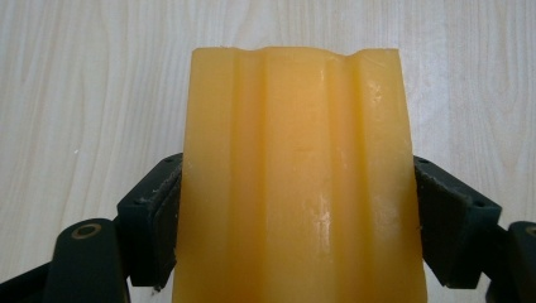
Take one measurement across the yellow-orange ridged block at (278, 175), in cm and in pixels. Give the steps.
True size ≈ 6.5 cm
Edge pixels: (183, 175), (412, 175)
Size in the image = 412 - 183 = 229 px
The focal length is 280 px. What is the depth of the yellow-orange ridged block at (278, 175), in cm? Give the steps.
Distance from the camera = focal length · true size / size in the image = 280 · 6.5 / 229 = 7.9 cm
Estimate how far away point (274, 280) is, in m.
0.072
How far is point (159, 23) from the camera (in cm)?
21.5
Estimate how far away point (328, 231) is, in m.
0.074
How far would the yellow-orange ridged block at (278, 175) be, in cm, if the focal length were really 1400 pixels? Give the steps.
Distance from the camera = focal length · true size / size in the image = 1400 · 6.5 / 229 = 39.7 cm
